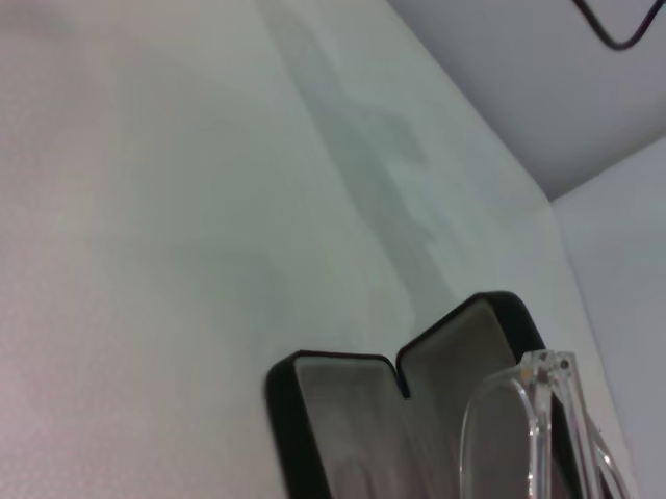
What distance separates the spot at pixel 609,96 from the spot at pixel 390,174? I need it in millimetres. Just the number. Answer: 318
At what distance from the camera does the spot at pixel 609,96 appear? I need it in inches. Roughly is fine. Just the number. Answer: 24
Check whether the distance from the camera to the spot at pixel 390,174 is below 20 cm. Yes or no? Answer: no
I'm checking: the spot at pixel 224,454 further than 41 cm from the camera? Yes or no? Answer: no
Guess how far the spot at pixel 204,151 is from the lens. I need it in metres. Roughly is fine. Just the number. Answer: 0.25
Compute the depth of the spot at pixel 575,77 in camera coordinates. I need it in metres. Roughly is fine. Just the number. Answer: 0.59
